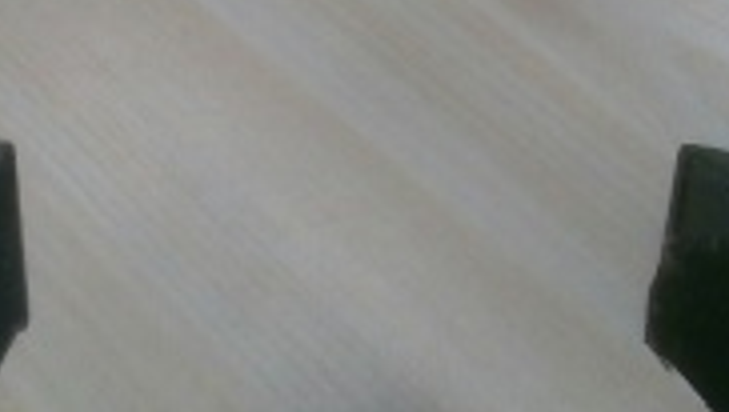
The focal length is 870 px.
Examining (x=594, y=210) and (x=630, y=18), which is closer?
(x=594, y=210)

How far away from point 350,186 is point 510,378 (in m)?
0.045

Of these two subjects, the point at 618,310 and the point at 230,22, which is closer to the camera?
the point at 618,310

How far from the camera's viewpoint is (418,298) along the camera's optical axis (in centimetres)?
15.9

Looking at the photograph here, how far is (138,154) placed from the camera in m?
0.168

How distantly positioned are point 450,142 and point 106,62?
7.4 centimetres

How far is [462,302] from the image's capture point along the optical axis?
0.160 m

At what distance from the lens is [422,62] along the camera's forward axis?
18.5 cm

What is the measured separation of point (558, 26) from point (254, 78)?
6.7 centimetres

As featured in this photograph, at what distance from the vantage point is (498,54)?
0.615 feet

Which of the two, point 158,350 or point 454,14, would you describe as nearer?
point 158,350

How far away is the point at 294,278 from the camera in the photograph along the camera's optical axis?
15.9 cm

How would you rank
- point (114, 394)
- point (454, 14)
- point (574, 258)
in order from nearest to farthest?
point (114, 394), point (574, 258), point (454, 14)

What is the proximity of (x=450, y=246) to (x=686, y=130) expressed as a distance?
56mm

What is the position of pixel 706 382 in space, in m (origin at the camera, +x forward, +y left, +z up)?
(0.097, -0.035, -0.018)

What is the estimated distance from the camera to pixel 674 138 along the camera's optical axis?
0.181 m

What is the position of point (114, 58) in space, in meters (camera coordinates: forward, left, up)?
(0.179, 0.054, 0.032)

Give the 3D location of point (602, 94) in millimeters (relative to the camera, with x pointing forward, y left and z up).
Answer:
(185, -48, 23)

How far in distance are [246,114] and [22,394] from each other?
6.8 cm

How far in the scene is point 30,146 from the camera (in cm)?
16.7

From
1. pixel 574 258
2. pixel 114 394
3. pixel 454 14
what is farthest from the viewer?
pixel 454 14

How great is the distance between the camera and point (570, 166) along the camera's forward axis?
0.576ft

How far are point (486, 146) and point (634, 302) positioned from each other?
1.56 inches
